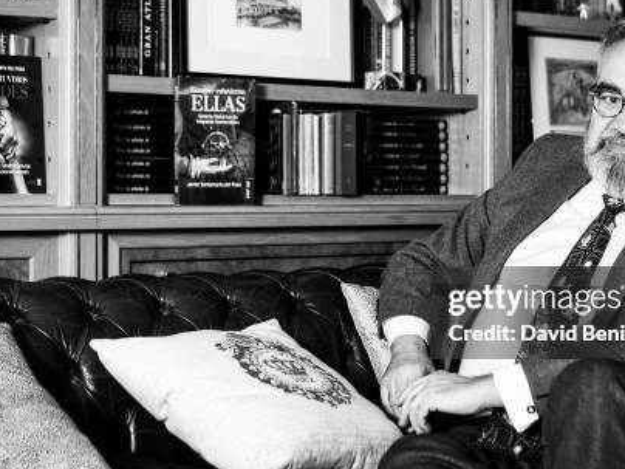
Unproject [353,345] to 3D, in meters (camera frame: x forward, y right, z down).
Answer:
(2.50, 0.08, 0.22)

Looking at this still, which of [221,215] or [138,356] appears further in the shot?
[221,215]

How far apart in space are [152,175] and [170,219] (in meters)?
0.13

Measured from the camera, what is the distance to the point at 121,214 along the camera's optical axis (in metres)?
2.68

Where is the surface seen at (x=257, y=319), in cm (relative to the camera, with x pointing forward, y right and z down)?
(242, -11, 16)

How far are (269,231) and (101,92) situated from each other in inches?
21.0

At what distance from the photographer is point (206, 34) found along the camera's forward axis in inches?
112

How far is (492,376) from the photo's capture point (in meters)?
2.06

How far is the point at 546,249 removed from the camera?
7.81ft

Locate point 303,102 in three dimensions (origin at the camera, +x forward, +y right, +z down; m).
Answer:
(3.12, -0.02, -0.33)

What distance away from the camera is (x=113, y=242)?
2.73m

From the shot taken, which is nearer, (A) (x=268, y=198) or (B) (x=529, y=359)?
(B) (x=529, y=359)

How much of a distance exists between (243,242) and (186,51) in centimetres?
46

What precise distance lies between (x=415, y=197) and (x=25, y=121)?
100 centimetres

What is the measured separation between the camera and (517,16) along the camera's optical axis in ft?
10.7

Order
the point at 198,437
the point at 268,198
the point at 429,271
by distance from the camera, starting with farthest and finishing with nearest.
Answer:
the point at 268,198, the point at 429,271, the point at 198,437

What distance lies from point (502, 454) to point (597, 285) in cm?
38

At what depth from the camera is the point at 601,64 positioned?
2361 mm

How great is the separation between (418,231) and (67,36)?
3.41 ft

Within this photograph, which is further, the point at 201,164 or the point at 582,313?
the point at 201,164

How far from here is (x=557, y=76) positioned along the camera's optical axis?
11.2 feet

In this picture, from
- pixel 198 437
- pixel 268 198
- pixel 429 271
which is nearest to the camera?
pixel 198 437

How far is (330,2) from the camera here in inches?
119
